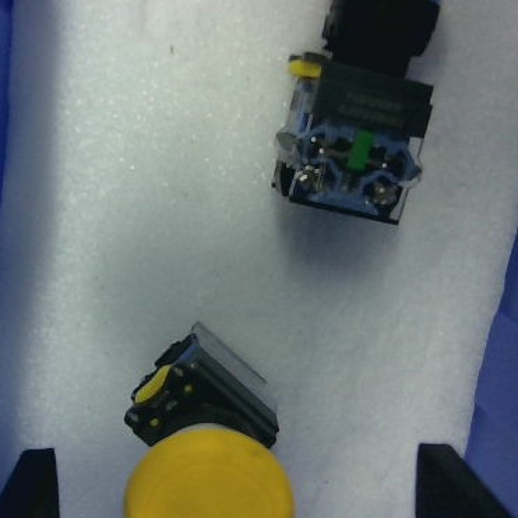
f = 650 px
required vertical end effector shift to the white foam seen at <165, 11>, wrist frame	up 12.2 centimeters
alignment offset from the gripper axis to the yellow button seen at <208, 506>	left 0.7 centimeters / down 0.0 centimeters
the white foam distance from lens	20.0 centimeters
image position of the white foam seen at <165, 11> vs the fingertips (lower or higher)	higher
